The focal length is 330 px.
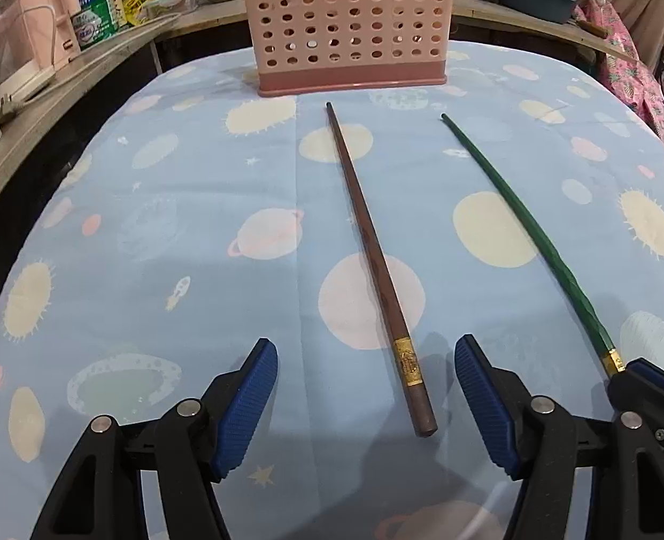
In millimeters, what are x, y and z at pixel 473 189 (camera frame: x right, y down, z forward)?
(84, -48, 180)

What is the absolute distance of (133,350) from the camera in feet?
0.454

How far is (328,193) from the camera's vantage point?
186mm

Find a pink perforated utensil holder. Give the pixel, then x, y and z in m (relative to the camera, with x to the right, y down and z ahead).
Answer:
[347, 19], at (0.008, -0.208, 0.217)

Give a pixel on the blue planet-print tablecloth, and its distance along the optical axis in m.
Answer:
[175,227], 0.182 m

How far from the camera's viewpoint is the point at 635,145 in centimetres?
20.7

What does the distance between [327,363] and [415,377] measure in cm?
3.6

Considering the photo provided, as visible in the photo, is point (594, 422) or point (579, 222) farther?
point (579, 222)

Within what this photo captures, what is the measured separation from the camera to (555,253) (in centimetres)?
14.6

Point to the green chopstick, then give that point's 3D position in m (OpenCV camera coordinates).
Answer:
[547, 245], at (0.115, -0.012, 0.149)

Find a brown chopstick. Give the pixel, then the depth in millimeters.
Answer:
(376,271), 150 millimeters

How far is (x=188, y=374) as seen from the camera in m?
0.131

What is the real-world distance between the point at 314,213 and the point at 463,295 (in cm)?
8.9

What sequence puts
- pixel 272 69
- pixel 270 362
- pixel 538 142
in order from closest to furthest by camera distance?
pixel 270 362
pixel 538 142
pixel 272 69

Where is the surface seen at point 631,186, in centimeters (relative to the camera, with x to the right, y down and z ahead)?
(23.5, -6.4, 17.3)

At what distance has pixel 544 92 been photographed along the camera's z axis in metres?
0.264

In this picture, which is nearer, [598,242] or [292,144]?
[598,242]

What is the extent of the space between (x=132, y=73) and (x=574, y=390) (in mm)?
711

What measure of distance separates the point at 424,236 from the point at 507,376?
92mm

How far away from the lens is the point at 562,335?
0.123 metres

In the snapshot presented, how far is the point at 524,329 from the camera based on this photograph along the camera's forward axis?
5.04 inches
